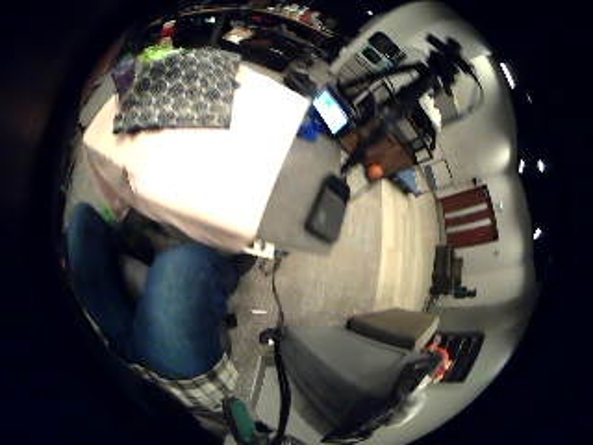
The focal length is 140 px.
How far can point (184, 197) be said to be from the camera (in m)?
0.171

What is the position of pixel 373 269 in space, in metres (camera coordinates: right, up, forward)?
(0.686, -0.525, 1.179)

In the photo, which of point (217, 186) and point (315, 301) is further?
point (315, 301)

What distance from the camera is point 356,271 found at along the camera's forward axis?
1091mm

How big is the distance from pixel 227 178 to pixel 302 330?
2.884 ft

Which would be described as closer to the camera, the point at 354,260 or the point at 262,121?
the point at 262,121

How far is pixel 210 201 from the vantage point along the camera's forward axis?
0.620ft

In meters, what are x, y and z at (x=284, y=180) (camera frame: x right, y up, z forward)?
(-0.032, 0.065, 0.264)

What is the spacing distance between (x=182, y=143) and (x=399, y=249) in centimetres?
203.3

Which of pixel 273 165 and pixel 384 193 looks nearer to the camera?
pixel 273 165

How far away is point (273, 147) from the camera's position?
0.258m

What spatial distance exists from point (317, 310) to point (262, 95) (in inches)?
46.62

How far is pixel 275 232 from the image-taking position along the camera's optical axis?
0.234m

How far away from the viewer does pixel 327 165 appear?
322 millimetres

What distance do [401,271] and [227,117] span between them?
2087 mm

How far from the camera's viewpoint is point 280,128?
27.4 centimetres

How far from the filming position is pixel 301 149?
0.981 ft

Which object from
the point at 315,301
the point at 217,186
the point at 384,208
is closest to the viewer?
the point at 217,186

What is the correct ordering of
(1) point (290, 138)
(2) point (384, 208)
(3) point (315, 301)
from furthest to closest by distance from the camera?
(2) point (384, 208)
(3) point (315, 301)
(1) point (290, 138)

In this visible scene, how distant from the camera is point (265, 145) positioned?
252 millimetres

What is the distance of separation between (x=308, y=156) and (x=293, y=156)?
38 mm

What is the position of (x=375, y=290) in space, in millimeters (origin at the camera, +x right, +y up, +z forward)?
(718, -733, 1146)

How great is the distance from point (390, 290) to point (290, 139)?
177.5 centimetres
